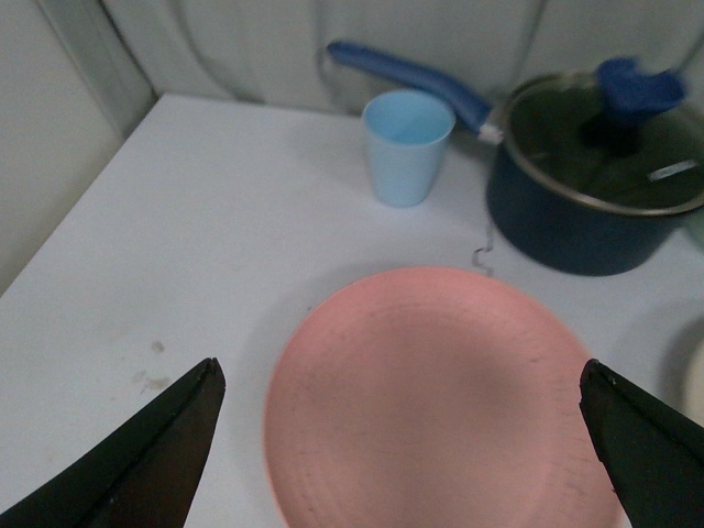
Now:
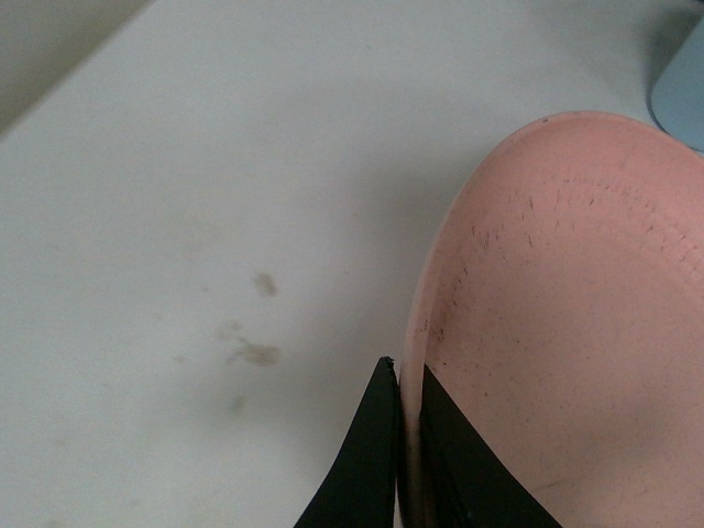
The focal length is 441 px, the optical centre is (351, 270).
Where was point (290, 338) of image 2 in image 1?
[175, 370]
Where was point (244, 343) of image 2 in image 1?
[149, 380]
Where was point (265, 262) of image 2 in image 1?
[156, 335]
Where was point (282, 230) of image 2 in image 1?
[163, 315]
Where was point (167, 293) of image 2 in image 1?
[101, 366]
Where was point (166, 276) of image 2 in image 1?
[99, 358]
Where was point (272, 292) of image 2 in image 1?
[162, 350]
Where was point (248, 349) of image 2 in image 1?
[150, 382]
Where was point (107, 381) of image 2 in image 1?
[71, 422]
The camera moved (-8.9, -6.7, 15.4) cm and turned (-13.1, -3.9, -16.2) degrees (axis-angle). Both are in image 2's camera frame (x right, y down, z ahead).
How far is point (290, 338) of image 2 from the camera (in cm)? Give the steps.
In image 1: (175, 370)
Lens distortion: small
With the camera's turn undone = (175, 370) rotated by (13.1, 3.9, 16.2) degrees = (205, 221)
Parallax in y = 221 - 338 = -117 px
Pixels from centre = 221 - 270 = -49 px
Depth = (focal length × move down - pixels from centre × move ahead) / parallax = (441 × (-6.7) - (-49) × 15.4) / (-117) = (-2954.7 - (-754.6)) / (-117) = -2200.1 / (-117) = 18.8 cm
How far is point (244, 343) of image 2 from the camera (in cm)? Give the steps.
In image 1: (149, 380)
Lens distortion: small
With the camera's turn undone = (149, 380) rotated by (13.1, 3.9, 16.2) degrees = (179, 223)
Parallax in y = 223 - 343 = -120 px
Pixels from centre = 223 - 270 = -47 px
Depth = (focal length × move down - pixels from centre × move ahead) / parallax = (441 × (-6.7) - (-47) × 15.4) / (-120) = (-2954.7 - (-723.8)) / (-120) = -2230.9 / (-120) = 18.6 cm
